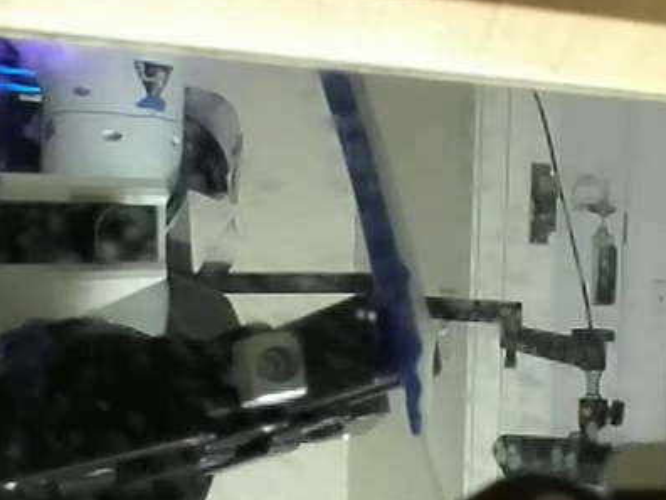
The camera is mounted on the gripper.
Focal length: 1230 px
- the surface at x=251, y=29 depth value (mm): 204
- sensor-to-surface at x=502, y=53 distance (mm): 214
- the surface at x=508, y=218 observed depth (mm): 1784
